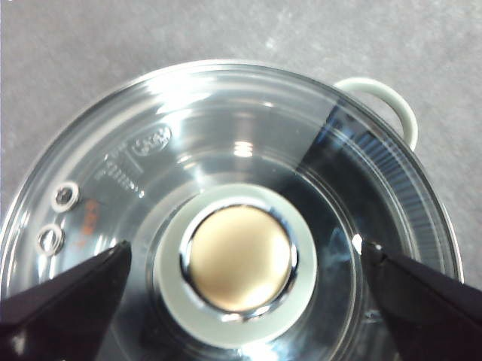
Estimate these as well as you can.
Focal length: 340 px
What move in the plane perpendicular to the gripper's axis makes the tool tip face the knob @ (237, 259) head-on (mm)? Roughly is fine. 3 mm to the left, 4 mm down
